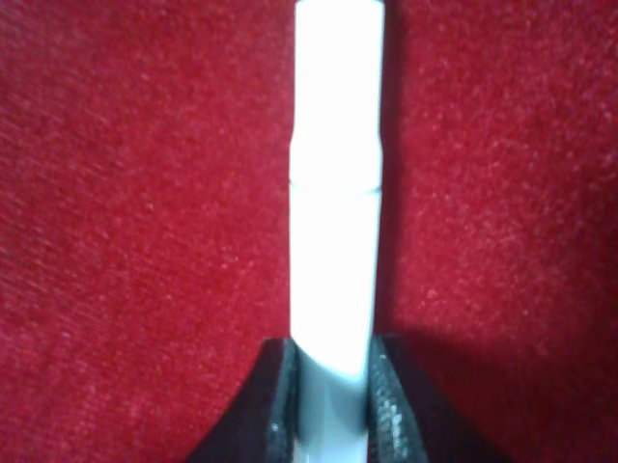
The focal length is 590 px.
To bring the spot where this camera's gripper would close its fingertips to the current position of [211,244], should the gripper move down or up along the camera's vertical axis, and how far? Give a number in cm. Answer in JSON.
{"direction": "up", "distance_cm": 2.7}

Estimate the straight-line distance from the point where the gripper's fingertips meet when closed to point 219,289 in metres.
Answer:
0.029

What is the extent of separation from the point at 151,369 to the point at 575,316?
0.089m

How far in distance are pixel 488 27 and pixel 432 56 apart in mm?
11

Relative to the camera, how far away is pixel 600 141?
0.117 metres

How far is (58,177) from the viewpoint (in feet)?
0.389

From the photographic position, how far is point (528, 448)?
0.108 metres

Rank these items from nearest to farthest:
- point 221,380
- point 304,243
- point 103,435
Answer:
point 103,435, point 304,243, point 221,380

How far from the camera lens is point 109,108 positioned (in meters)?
0.114

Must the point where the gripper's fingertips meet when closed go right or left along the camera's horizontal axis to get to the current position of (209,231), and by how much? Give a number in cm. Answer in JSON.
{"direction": "left", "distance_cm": 2.4}

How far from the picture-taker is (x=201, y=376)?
13.3 centimetres

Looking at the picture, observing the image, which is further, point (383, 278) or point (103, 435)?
point (383, 278)

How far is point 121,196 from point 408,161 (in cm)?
5.8

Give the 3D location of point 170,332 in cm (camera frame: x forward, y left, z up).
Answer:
(12.9, 3.1, -2.2)

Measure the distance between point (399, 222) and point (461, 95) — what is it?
2.8cm

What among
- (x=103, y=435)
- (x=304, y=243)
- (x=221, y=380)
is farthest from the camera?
(x=221, y=380)

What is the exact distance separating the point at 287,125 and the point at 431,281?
4.5cm

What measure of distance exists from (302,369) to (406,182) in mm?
42

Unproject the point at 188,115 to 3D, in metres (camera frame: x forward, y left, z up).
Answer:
(0.115, 0.024, 0.023)

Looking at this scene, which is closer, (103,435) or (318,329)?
(103,435)

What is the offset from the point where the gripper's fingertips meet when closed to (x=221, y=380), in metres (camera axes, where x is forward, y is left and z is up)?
(0.013, 0.023, -0.004)

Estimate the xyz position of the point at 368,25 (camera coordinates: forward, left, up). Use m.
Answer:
(0.098, -0.009, 0.034)

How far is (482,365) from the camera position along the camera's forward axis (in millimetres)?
132

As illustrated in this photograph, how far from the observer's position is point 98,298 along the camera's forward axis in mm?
126

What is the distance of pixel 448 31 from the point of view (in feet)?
0.362

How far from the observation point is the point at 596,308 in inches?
5.04
